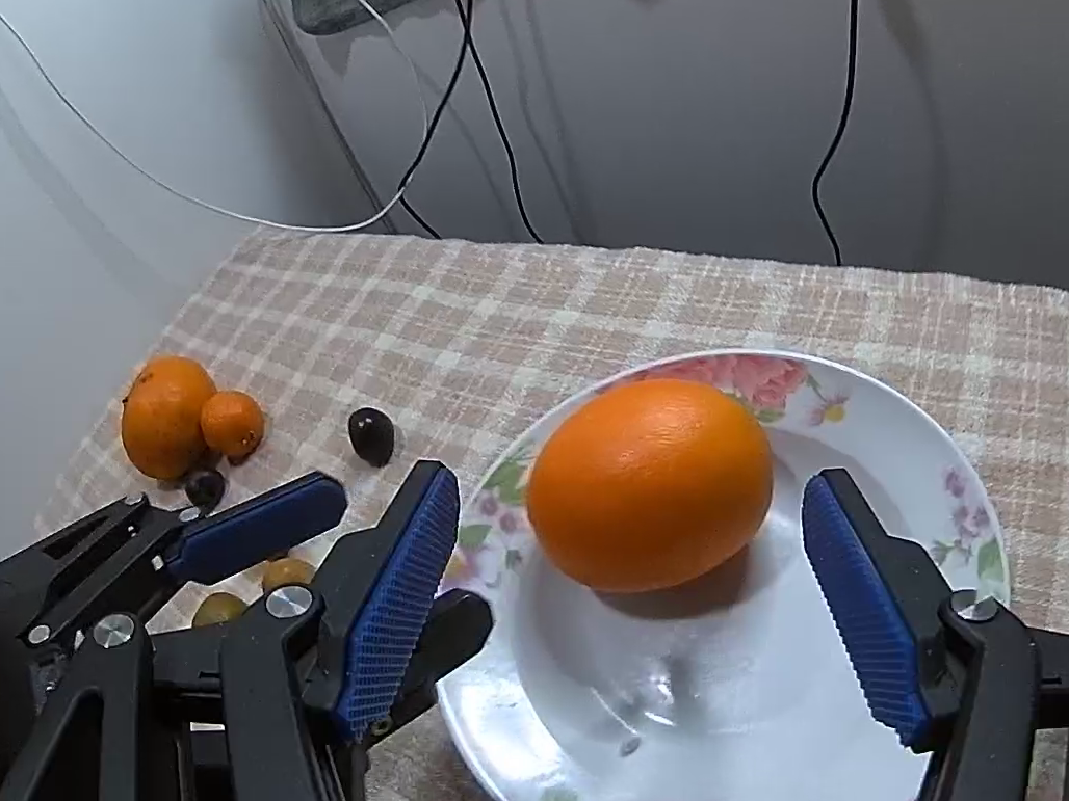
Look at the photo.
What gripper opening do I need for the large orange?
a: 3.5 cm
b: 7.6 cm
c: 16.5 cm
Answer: b
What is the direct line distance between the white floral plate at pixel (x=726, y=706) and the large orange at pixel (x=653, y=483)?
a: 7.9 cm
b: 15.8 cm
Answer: a
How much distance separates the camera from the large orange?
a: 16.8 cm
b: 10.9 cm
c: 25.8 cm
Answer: a
